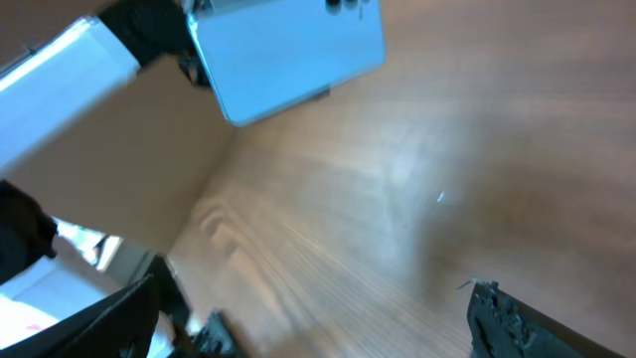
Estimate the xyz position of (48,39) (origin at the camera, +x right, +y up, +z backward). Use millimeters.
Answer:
(-524, 272, -627)

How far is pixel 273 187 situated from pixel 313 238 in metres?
0.19

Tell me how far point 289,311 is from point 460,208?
0.30 m

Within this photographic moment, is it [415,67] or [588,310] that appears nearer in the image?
[588,310]

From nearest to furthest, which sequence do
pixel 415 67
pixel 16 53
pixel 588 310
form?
pixel 588 310 → pixel 415 67 → pixel 16 53

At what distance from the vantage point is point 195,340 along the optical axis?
0.58 meters

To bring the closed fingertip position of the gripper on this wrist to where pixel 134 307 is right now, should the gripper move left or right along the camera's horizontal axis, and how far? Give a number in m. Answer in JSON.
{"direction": "left", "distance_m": 0.046}

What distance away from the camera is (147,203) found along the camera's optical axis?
2.892 feet

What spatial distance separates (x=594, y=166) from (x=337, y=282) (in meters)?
0.33

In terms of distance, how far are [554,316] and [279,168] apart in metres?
0.54

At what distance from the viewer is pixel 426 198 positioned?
42.4 centimetres

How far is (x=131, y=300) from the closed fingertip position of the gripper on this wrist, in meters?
0.05

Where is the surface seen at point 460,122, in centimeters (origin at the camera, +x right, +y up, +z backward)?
(20.0, 7.6, -44.0)

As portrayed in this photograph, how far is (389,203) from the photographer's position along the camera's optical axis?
46.4 centimetres

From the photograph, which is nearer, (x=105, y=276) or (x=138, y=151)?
(x=105, y=276)

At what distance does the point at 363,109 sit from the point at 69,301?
1.667ft

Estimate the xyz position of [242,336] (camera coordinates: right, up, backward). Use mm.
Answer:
(-125, -275, -556)

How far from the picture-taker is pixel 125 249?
1046 mm

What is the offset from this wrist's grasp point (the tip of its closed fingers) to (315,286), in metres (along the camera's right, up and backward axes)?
(0.001, -0.131, -0.397)

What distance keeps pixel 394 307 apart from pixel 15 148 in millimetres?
415

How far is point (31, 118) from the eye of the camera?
27.4 centimetres

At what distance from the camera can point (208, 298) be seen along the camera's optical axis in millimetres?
684

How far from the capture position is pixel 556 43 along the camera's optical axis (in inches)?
15.45

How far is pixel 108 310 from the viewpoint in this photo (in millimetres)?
72

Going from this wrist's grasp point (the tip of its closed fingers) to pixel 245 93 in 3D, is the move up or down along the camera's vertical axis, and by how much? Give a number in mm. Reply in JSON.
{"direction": "up", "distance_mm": 92}

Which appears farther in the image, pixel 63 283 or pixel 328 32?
pixel 63 283

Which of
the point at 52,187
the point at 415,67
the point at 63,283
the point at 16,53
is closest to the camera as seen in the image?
the point at 63,283
